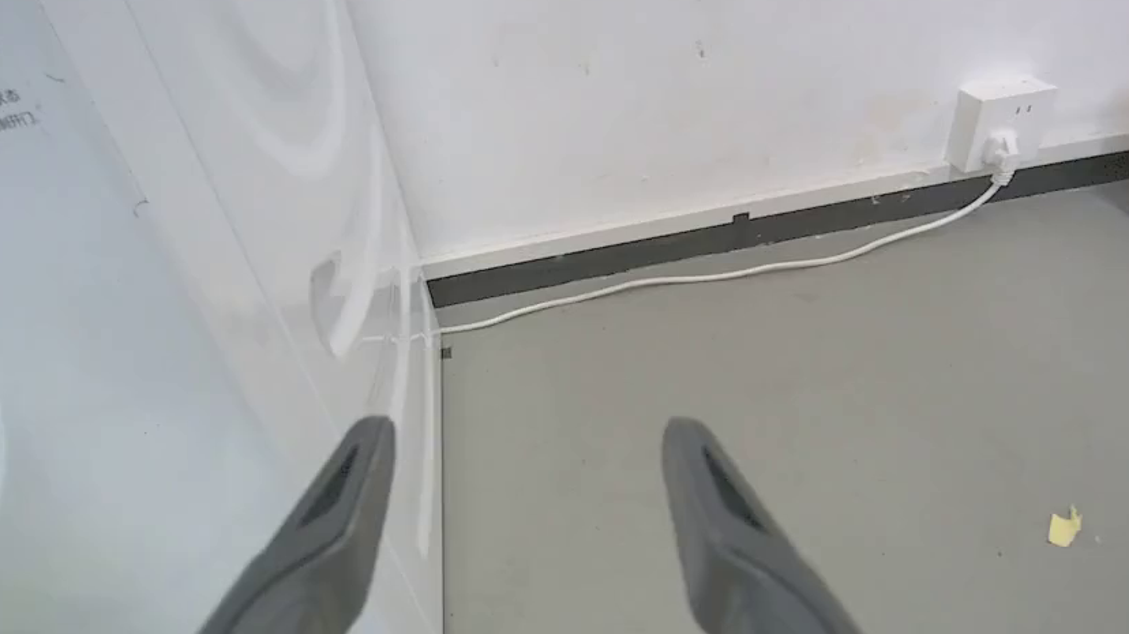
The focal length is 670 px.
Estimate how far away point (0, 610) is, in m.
0.33
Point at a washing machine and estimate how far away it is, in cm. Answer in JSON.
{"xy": [40, 314], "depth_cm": 22.3}
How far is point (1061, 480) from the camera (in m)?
0.55
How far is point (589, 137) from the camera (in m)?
0.74
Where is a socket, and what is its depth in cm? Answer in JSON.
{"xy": [1002, 102], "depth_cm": 72.5}
